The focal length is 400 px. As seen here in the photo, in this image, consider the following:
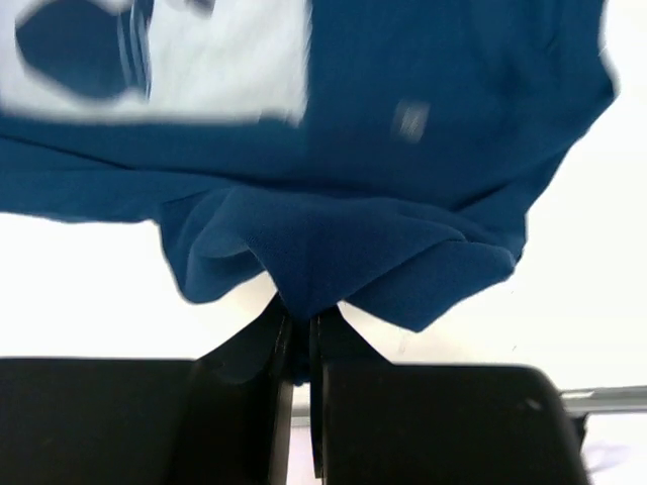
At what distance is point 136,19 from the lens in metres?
0.211

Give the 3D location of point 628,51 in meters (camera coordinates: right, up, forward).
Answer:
(0.175, 0.114, 0.225)

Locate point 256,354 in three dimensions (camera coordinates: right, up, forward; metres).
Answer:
(-0.014, -0.022, 0.082)

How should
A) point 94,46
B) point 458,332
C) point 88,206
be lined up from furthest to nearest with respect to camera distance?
point 458,332 > point 88,206 > point 94,46

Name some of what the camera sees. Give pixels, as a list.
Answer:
- hem (324, 252)

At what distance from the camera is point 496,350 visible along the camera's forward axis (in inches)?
12.59

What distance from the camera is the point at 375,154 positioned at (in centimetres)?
24.2

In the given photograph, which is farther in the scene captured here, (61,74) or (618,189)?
(618,189)

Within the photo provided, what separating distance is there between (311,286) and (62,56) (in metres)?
0.208

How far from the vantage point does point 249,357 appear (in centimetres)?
8.0

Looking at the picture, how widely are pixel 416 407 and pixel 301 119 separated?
0.226 m

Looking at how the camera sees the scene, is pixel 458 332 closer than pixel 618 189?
No

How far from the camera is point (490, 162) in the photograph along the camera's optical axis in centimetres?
23.8

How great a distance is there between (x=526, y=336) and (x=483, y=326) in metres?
0.038

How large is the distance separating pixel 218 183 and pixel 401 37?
13.4cm

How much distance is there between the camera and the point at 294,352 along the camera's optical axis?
115 millimetres

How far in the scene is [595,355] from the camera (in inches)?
12.74

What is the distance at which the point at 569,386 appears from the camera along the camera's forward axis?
33.8cm
